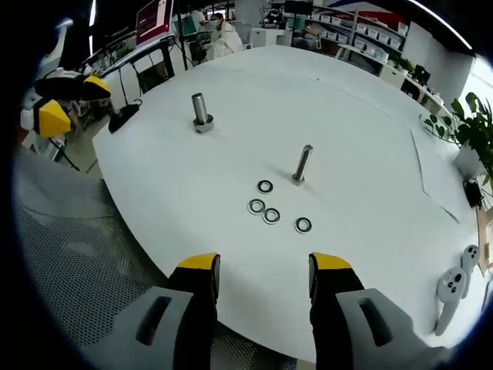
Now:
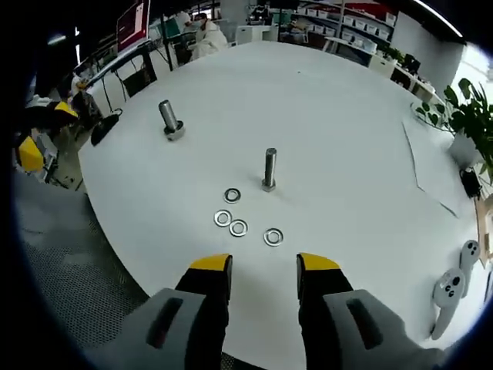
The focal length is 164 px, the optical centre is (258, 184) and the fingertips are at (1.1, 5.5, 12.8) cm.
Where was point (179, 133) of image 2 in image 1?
[209, 127]
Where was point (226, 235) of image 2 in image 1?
[260, 222]
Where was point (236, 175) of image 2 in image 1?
[266, 169]
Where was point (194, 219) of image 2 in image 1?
[227, 207]
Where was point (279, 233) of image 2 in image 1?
[308, 222]
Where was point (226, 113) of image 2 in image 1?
[253, 112]
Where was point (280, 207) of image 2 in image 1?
[309, 200]
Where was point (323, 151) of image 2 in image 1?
[344, 153]
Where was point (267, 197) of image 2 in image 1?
[297, 190]
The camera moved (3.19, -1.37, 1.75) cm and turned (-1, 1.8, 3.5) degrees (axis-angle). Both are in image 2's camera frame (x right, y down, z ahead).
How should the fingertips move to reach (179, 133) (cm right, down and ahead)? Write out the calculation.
In image 1: (209, 127)
Lens distortion: too large to triangulate
Depth ≈ 23.7 cm
Right of the camera ≈ -12.9 cm
Down from the camera ≈ -8.3 cm
From the fingertips = (right, down, depth) − fingertips = (-12.9, -8.3, 23.7) − (1.1, 5.5, 12.8) = (-14.0, -13.8, 10.9) cm
If I closed now, would that point be between the fingertips? no
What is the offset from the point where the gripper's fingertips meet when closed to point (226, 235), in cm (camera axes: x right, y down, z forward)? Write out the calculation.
In image 1: (260, 222)
Lens distortion: small
Without the rotation = (260, 222) rotated by (1, -1.8, -3.5) degrees = (257, 219)
Shift in x = 257 − 226 = 31 px
Pixels from centre = 257 − 258 = -1 px
Depth = (focal length × move right − pixels from centre × move ahead) ÷ shift = (164 × 3.19 − (-1) × 1.75) ÷ 31 = (523.16 − (-1.75)) ÷ 31 = 524.91 ÷ 31 = 16.9 cm
Right of the camera ≈ -3.4 cm
Down from the camera ≈ 5.6 cm
From the fingertips = (right, down, depth) − fingertips = (-3.4, 5.6, 16.9) − (1.1, 5.5, 12.8) = (-4.5, 0.1, 4.1) cm
If I closed now, would that point be between the fingertips? no
